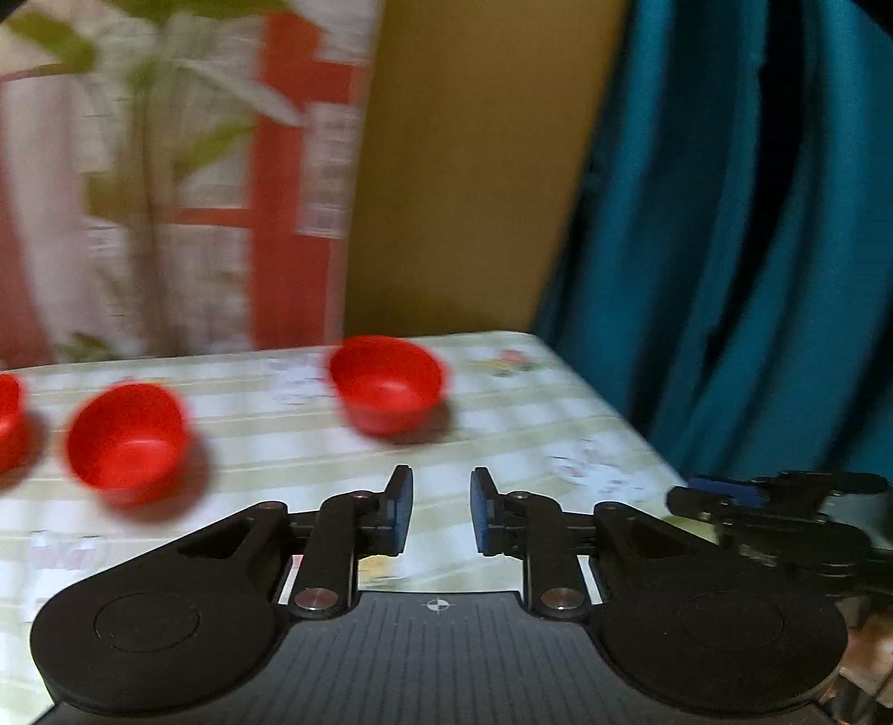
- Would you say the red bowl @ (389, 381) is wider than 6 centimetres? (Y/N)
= Y.
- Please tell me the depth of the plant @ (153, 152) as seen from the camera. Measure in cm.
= 29.7
